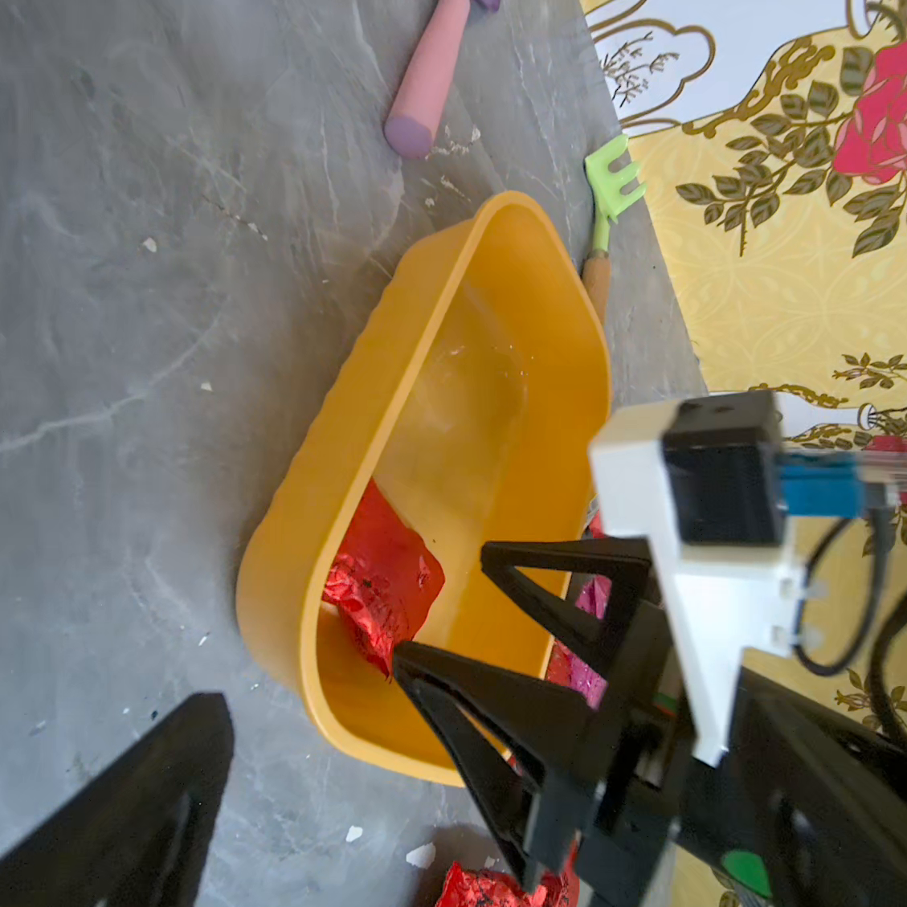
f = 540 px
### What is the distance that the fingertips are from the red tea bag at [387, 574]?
about 148 mm

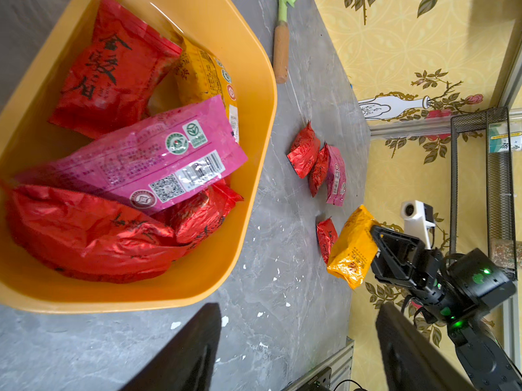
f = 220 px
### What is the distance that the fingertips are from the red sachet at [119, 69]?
about 187 mm

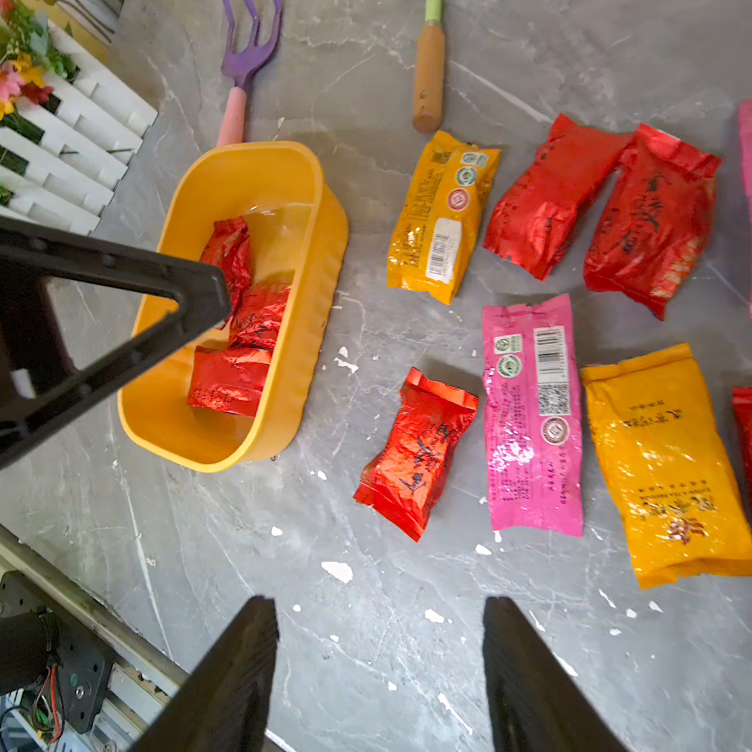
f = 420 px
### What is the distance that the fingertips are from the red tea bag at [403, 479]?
about 183 mm

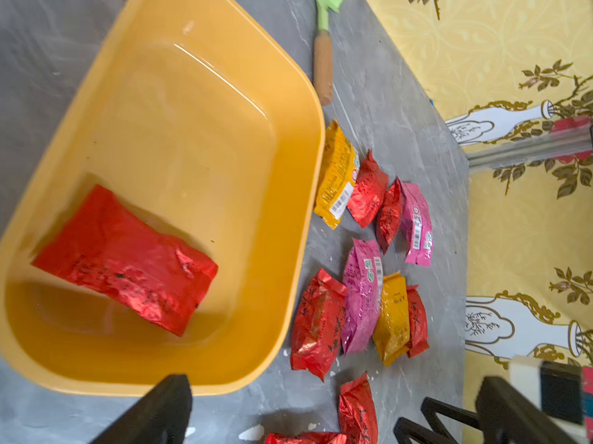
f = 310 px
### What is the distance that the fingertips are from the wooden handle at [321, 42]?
about 380 mm

